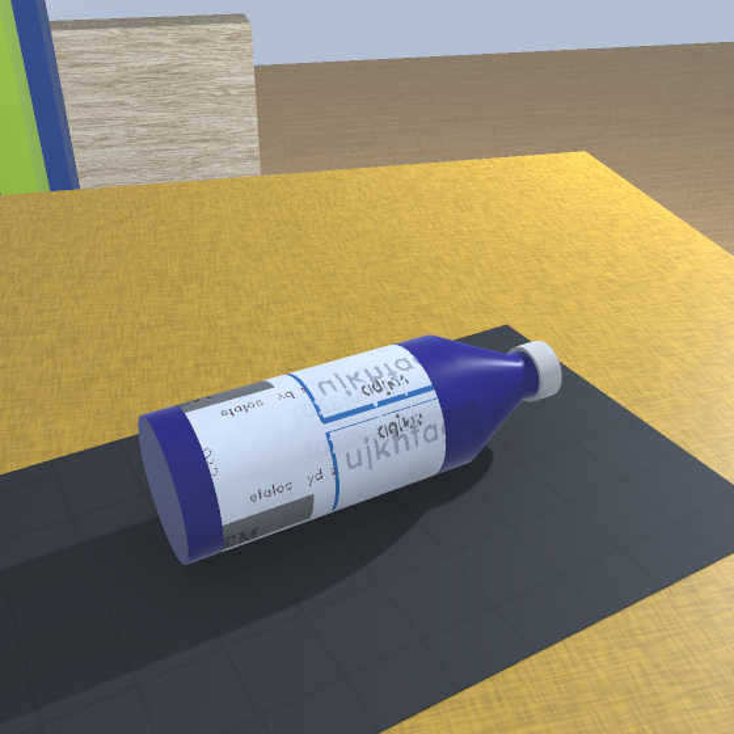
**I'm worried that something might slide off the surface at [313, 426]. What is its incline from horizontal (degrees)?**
40

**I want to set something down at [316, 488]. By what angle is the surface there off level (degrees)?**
86

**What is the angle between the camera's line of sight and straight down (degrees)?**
58

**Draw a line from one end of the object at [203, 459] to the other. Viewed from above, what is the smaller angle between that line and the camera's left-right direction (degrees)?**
29

